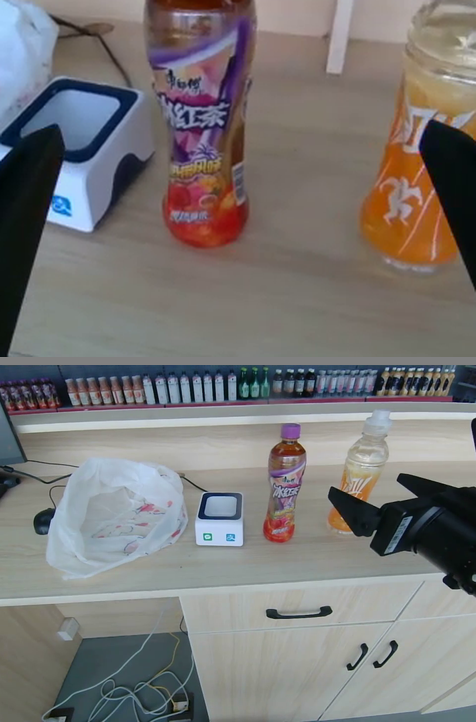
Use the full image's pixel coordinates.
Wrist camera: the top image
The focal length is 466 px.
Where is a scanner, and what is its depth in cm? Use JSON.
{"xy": [79, 150], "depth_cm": 34.0}
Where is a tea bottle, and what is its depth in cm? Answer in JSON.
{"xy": [203, 86], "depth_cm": 25.6}
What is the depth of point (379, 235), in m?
0.314
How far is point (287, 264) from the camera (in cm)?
33.6
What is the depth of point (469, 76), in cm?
22.8
